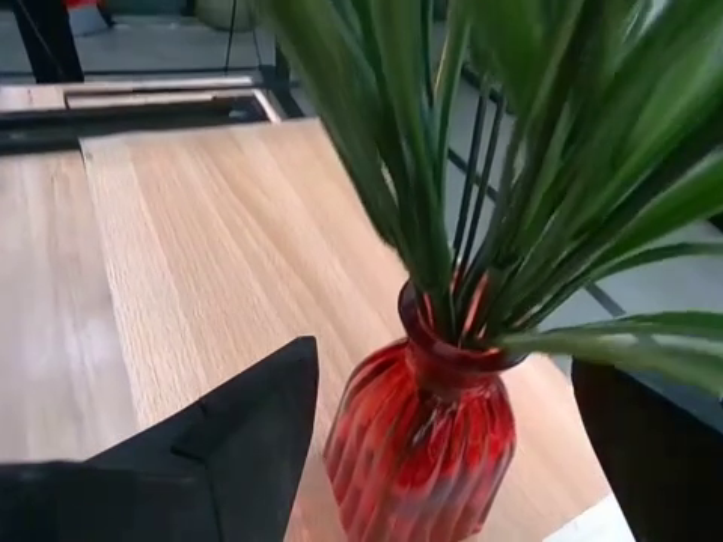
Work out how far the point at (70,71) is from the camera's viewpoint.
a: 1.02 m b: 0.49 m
a
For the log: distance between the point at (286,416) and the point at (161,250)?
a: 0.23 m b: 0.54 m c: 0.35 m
a
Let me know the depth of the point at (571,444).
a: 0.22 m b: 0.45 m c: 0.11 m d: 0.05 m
a
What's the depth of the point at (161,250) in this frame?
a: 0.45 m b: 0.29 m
b
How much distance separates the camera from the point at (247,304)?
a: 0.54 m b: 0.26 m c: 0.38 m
b
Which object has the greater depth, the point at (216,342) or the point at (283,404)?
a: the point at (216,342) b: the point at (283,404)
a
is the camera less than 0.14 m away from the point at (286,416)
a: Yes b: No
a
